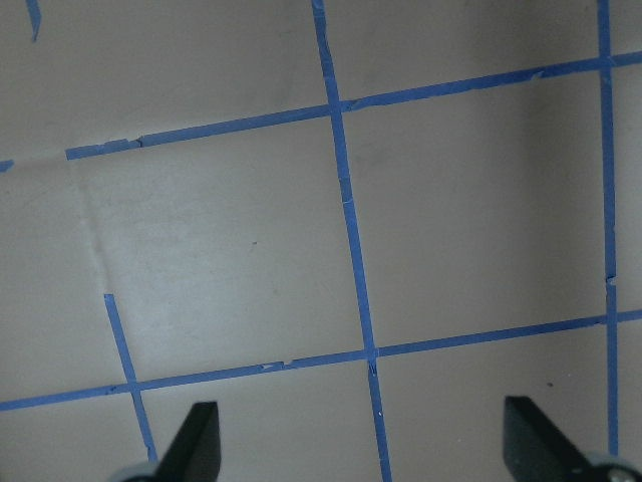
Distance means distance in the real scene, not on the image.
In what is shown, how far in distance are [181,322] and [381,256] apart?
209mm

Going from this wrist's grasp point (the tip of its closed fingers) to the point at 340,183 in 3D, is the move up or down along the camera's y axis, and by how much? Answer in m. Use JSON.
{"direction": "up", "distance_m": 0.111}

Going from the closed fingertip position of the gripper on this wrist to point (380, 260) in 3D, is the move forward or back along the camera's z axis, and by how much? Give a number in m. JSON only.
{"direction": "forward", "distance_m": 0.285}

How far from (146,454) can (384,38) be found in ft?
1.58

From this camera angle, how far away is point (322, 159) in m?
0.42

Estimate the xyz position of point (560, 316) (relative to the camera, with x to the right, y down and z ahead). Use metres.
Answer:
(0.229, 0.077, 0.455)

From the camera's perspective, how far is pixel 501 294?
0.45 m

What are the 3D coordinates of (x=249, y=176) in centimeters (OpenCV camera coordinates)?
(-7.2, -5.7, 42.7)

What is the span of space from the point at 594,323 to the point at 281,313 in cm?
30.9

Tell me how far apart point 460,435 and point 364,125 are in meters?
0.33

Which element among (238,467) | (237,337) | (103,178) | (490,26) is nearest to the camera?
(490,26)

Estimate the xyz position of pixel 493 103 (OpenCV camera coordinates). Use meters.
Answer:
(0.147, -0.119, 0.410)

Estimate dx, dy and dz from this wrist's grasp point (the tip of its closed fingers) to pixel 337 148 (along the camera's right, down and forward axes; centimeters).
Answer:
(-0.1, -14.2, 26.1)

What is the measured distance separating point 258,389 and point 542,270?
30.5 centimetres

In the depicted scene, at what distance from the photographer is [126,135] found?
419 mm

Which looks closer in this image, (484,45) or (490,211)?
(484,45)

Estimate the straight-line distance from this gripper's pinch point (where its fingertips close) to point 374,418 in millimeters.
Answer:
350

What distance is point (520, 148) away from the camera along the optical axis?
419 millimetres

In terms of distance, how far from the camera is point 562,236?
43.7 cm

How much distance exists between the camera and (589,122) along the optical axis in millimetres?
412

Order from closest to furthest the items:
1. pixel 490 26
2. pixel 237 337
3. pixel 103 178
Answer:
pixel 490 26
pixel 103 178
pixel 237 337

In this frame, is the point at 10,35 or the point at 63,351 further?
the point at 63,351

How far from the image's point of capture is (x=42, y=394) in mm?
480

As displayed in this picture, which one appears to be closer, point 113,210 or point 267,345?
point 113,210

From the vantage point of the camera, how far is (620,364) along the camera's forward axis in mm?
465

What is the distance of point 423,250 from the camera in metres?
0.44

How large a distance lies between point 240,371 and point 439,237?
0.24 m
